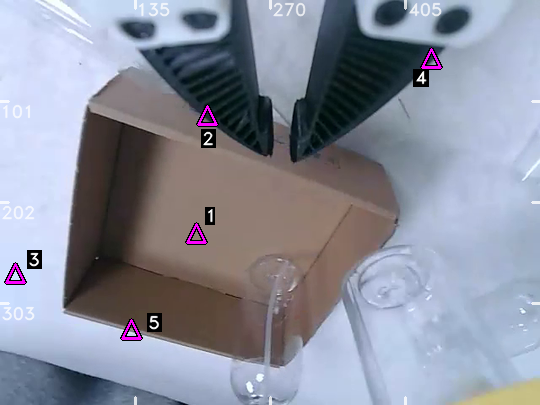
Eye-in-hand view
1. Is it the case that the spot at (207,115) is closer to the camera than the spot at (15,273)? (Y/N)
Y.
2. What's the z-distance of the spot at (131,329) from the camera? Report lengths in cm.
Around 25.2 cm.
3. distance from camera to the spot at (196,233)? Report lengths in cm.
Around 27.7 cm.
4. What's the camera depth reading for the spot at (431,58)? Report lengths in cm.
Around 8.4 cm.
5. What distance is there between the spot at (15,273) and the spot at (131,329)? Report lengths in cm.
Around 13.8 cm.
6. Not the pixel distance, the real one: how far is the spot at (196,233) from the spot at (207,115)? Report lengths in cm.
Around 17.9 cm.
